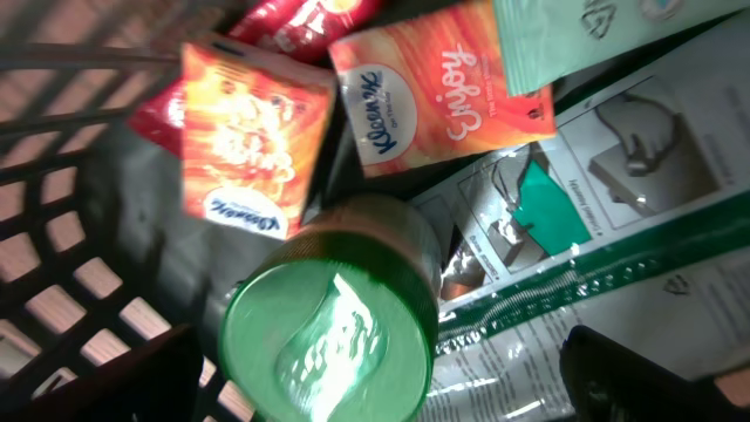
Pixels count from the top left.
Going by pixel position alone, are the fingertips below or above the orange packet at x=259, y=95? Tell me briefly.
The fingertips appear below the orange packet at x=259, y=95 in the image.
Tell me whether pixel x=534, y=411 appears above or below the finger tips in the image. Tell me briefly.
Pixel x=534, y=411 appears below the finger tips in the image.
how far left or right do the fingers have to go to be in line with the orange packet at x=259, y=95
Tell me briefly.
About 4.0 cm to the left.
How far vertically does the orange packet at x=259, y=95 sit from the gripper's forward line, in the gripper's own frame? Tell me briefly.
Estimate: 5.1 cm up.
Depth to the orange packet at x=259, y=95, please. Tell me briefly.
13.0 cm or so.
